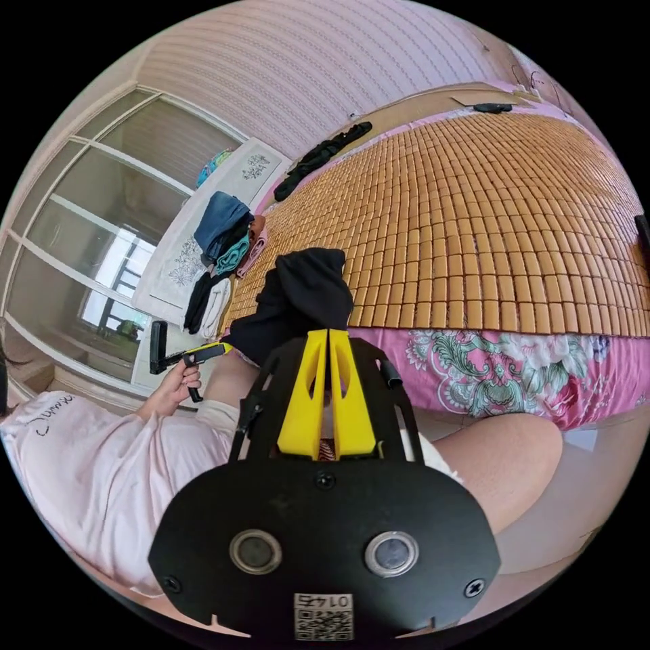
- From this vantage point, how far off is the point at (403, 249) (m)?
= 0.319
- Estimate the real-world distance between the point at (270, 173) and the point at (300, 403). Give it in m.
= 2.068
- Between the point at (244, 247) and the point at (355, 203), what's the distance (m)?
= 0.553
